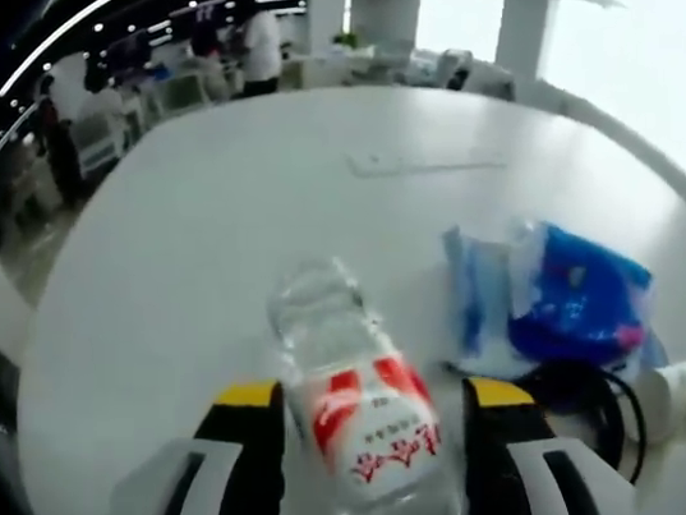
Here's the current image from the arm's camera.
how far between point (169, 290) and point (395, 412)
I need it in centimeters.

Approximately 19.1cm.

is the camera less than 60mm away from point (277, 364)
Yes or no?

No.

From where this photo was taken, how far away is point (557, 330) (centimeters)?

Approximately 12.9cm.

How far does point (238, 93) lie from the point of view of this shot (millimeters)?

Approximately 1765mm.

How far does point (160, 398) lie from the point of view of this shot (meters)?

Approximately 0.125m.

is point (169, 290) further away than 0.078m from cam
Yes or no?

Yes.

